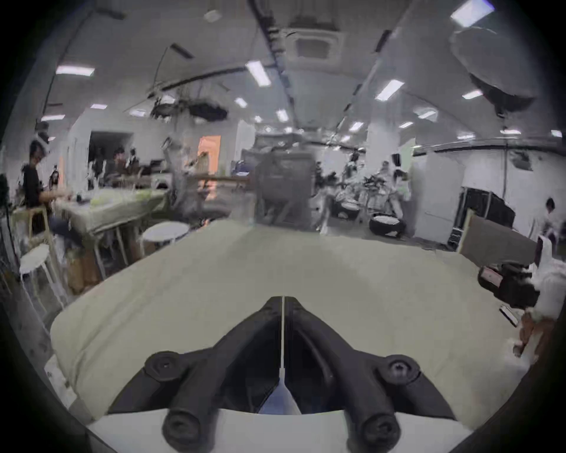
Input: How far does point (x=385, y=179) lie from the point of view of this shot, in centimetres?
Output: 239.5
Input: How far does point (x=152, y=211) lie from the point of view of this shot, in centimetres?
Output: 124.8
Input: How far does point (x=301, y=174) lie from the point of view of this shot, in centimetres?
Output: 86.1
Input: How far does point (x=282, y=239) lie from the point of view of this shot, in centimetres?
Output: 85.9
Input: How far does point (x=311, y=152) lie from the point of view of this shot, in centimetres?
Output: 77.1
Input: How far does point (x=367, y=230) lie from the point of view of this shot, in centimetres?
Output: 295.3
